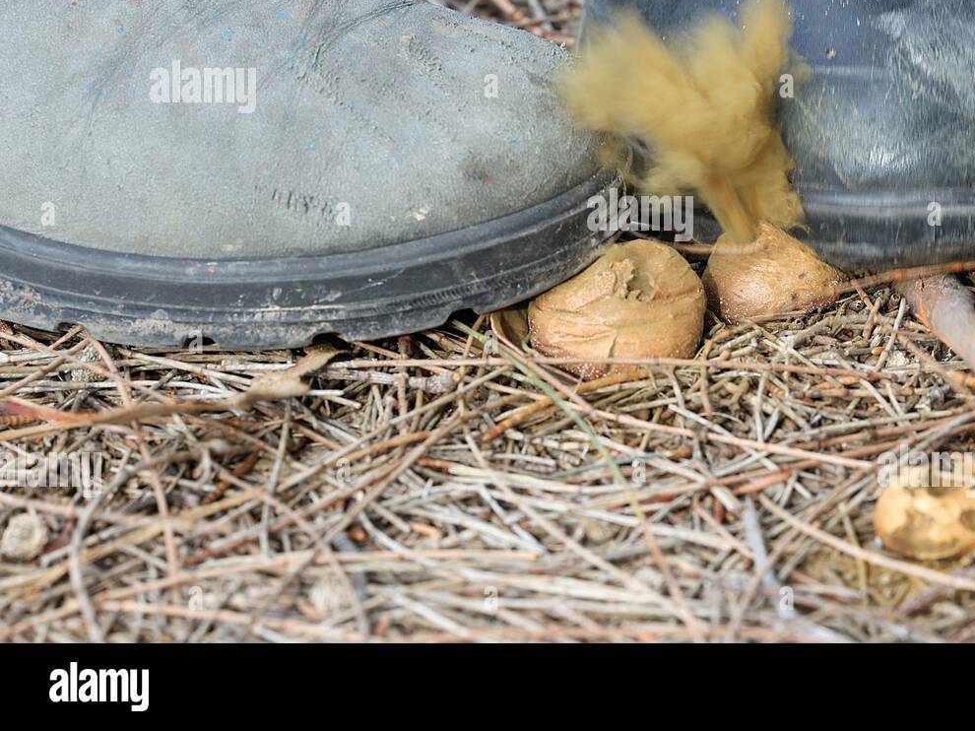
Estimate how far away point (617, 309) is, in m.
0.91
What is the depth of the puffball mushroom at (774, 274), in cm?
92.0
